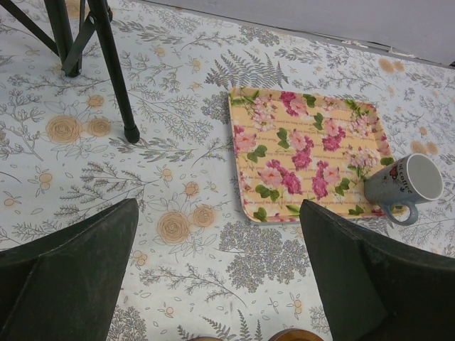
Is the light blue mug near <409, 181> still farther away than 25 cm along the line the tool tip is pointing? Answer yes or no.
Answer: no
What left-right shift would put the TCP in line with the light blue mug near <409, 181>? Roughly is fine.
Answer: The left/right displacement of the light blue mug near <409, 181> relative to the tool tip is 0.25 m right.
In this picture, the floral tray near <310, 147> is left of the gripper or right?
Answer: To center on the floral tray near <310, 147>, the arm must translate right.
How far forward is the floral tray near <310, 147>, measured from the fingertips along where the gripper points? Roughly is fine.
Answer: Only counting the approach direction, the floral tray near <310, 147> is forward of the fingertip plane by 0.24 m.
